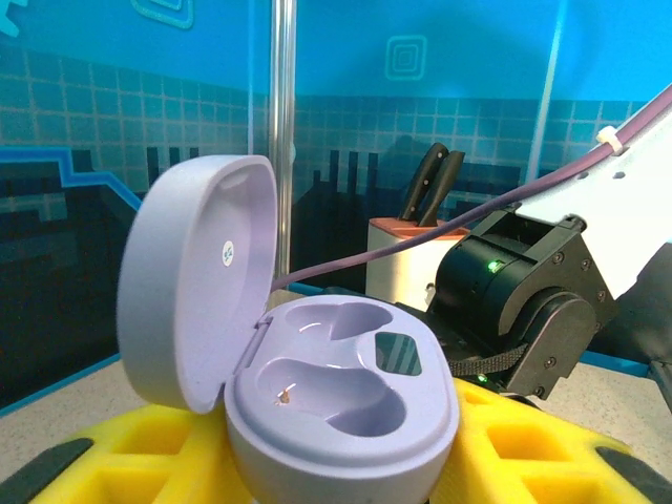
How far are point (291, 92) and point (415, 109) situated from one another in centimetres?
26.4

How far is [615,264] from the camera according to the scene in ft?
0.677

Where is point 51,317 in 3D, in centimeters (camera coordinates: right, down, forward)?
(-37.2, 8.7, 52.9)

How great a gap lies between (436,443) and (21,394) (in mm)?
628

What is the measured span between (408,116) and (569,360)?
0.641 metres

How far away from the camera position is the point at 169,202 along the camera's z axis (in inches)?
2.17

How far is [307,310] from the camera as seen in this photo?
0.295 ft

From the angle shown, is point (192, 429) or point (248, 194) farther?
point (248, 194)

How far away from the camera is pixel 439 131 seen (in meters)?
0.742

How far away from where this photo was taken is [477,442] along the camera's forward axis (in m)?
0.062

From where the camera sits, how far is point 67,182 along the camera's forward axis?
0.518 metres

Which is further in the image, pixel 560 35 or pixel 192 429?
pixel 560 35

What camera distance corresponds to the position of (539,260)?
194 mm

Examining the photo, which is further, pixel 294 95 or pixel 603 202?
pixel 294 95

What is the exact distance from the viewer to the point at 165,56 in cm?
61.4

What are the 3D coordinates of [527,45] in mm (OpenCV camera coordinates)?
(310, -332, 654)

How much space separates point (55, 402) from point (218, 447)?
0.551 meters

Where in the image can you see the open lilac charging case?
(347, 404)
